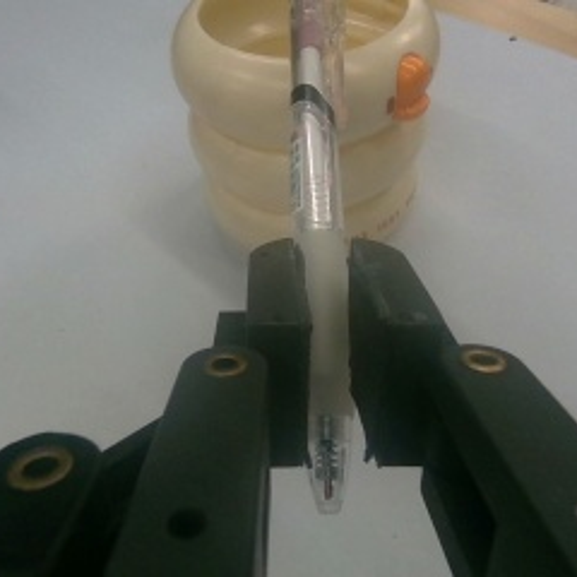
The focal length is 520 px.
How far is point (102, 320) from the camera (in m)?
0.233
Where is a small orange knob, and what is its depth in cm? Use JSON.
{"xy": [412, 102], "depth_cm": 18.2}
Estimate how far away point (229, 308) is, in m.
0.234
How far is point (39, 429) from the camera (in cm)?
20.4
